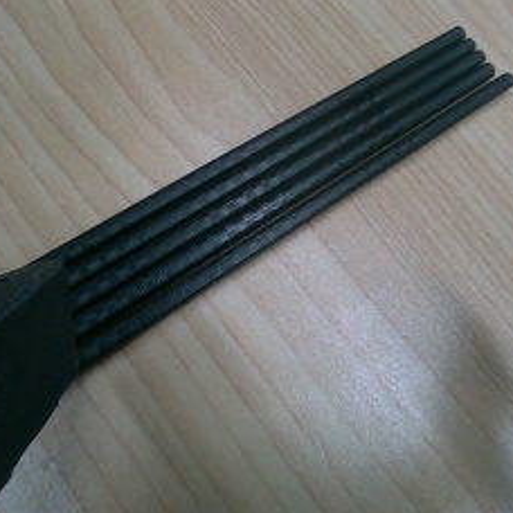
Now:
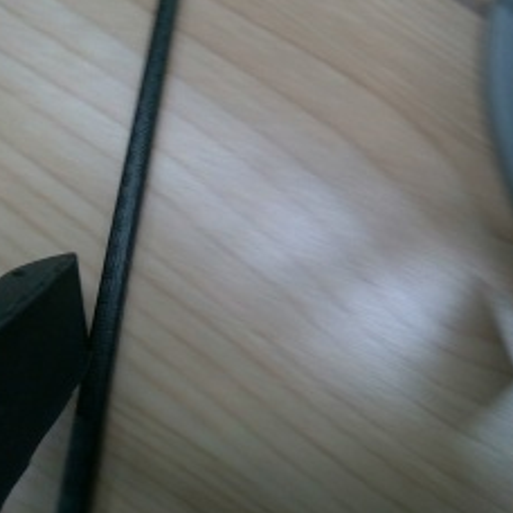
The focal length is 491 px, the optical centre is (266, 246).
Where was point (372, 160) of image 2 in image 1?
out of view
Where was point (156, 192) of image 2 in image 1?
out of view
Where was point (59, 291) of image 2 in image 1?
on the gripper
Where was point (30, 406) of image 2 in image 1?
on the gripper
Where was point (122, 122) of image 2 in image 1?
out of view
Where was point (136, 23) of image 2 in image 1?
out of view
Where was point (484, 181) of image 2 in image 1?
out of view
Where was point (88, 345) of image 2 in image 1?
on the gripper
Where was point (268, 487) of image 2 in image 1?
out of view
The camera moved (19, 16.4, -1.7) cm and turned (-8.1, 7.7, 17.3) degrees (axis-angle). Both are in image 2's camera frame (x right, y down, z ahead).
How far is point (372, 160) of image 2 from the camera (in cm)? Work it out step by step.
In image 1: out of view, so can't triangulate
Depth ≈ 11.1 cm
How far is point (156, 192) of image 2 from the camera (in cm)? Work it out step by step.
In image 1: out of view, so can't triangulate
Depth ≈ 10.6 cm
